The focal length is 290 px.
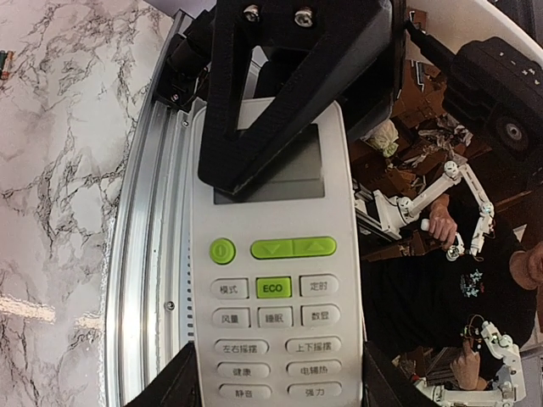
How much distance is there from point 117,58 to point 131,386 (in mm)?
448

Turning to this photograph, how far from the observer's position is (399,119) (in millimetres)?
2663

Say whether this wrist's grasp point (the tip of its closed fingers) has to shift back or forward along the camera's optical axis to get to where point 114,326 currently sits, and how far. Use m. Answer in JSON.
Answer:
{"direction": "forward", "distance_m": 0.153}

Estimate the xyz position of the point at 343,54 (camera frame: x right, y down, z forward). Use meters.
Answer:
(0.019, -0.044, 0.072)

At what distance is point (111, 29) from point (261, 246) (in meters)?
0.498

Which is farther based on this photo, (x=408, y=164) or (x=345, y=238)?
(x=408, y=164)

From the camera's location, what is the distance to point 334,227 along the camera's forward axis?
8.9 centimetres

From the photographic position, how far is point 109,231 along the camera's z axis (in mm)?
281

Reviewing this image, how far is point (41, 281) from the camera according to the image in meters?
0.204

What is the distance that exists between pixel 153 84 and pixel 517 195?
4.717 meters

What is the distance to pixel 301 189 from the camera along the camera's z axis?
0.092m

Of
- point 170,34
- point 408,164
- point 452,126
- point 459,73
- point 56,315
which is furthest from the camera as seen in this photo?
point 408,164

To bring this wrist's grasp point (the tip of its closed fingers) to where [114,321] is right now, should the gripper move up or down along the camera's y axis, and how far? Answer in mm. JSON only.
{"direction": "down", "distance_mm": 62}

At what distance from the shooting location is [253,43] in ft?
0.321

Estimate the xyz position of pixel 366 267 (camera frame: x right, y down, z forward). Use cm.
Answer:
(32.2, 20.9, 98.7)

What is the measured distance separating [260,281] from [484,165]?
4.643 meters

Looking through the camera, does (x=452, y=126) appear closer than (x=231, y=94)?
No

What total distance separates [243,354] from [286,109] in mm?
76

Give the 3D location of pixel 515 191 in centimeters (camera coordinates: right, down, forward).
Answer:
(356.3, -27.5, 325.0)

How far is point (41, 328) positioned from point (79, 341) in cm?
4.0

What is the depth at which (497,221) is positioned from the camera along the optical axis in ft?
2.475

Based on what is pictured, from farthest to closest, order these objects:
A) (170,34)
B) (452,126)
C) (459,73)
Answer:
(452,126) > (170,34) > (459,73)

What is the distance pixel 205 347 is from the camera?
8.4 cm

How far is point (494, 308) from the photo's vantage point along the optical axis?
660 mm

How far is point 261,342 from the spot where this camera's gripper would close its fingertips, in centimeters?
1.7

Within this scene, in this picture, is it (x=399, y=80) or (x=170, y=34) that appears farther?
(x=170, y=34)

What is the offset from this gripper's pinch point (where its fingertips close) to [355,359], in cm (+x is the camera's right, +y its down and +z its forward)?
(2.4, -0.6, -1.3)
